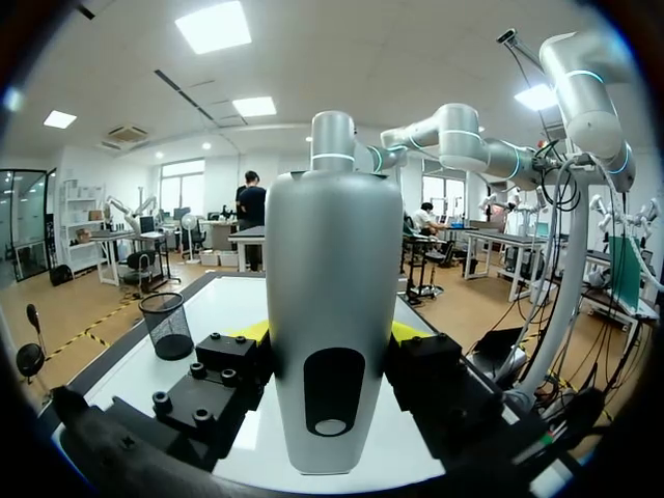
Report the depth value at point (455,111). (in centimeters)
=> The depth is 42.7 cm.
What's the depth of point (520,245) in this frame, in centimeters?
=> Maybe 182.7 cm.
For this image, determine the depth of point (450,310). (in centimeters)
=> I'd say 201.5 cm.
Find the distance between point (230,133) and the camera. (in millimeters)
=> That's 3630 mm.
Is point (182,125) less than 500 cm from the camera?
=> yes
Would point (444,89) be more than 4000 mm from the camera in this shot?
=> no
